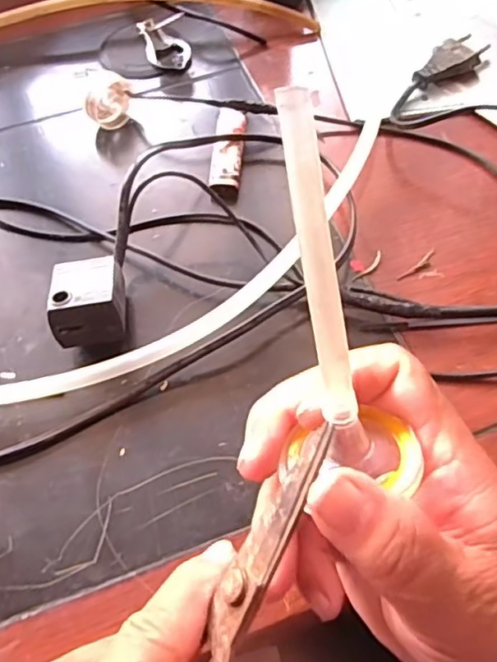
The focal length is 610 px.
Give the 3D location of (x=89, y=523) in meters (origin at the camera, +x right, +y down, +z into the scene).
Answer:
(-0.073, 0.087, 0.291)

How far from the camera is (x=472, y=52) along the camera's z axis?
16.24 inches

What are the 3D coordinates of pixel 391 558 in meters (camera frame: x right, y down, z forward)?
(0.041, 0.064, 0.182)

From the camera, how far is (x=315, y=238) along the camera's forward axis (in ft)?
0.58

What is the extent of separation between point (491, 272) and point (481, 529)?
0.601ft

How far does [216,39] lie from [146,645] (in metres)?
0.41

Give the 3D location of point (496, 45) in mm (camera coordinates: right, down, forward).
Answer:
(179, -206, 424)

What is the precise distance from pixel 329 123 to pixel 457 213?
0.11 meters

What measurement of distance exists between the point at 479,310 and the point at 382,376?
141mm

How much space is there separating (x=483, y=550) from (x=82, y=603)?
0.554 feet

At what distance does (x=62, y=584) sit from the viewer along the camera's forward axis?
280 millimetres

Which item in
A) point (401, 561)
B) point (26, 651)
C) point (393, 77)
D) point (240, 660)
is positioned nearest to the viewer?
point (401, 561)

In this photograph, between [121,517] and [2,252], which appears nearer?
[121,517]

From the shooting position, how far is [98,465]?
0.996 feet

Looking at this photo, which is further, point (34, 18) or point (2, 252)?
point (34, 18)

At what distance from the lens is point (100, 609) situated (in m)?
0.28

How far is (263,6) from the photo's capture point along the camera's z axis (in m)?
0.45

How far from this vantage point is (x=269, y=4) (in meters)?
0.45

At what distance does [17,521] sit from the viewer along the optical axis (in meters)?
0.29

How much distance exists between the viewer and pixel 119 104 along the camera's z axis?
407 millimetres

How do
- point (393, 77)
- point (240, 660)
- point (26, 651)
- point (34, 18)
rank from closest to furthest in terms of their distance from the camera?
point (26, 651) → point (393, 77) → point (34, 18) → point (240, 660)

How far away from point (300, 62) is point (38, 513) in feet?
1.15

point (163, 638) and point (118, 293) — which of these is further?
point (118, 293)
